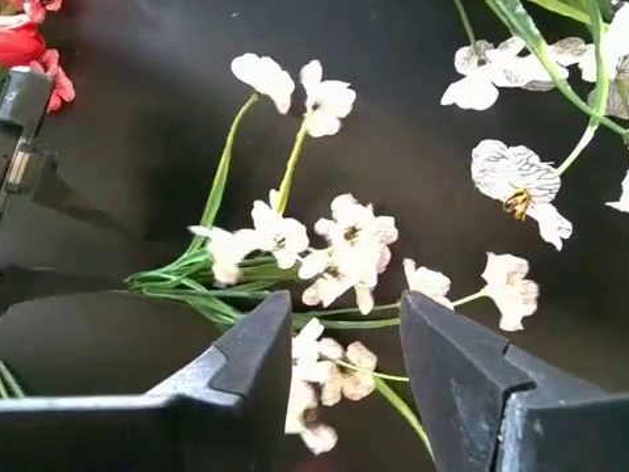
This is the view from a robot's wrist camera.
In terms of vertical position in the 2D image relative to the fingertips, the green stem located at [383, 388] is further down.
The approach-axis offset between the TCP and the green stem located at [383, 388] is 76 mm.
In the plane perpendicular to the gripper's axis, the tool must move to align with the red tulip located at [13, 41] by 237 mm left and 81 mm up.
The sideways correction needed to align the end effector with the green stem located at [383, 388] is 23 mm right.
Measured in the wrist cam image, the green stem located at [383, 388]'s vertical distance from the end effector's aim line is 90 mm down.
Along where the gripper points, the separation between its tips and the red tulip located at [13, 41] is 249 mm.
